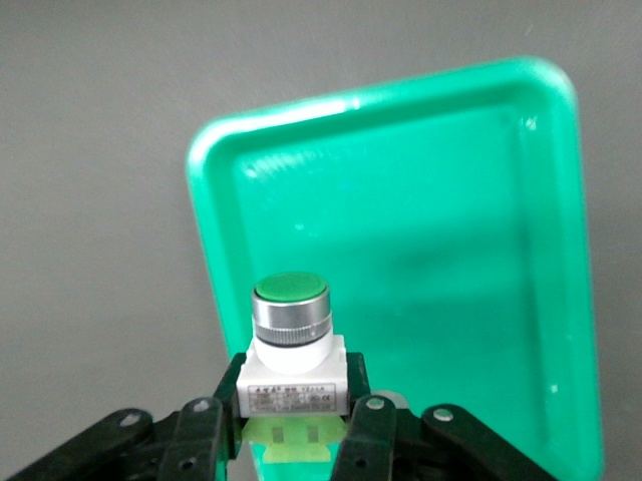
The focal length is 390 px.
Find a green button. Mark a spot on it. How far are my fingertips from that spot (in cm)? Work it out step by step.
Where the fingertips would meet: at (299, 391), depth ≈ 16.4 cm
Green button: at (288, 286), depth ≈ 13.6 cm
Forward = object depth - fingertip depth = 13.6 - 16.4 = -2.8 cm
Right of the fingertips ≈ -0.2 cm
Down from the fingertips ≈ -4.8 cm
Distance = √(forward² + right² + down²) = √((-2.8)² + (-0.2)² + (-4.8)²) = 5.6 cm
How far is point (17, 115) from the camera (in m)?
0.30
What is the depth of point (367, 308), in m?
0.31
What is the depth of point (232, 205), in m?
0.29
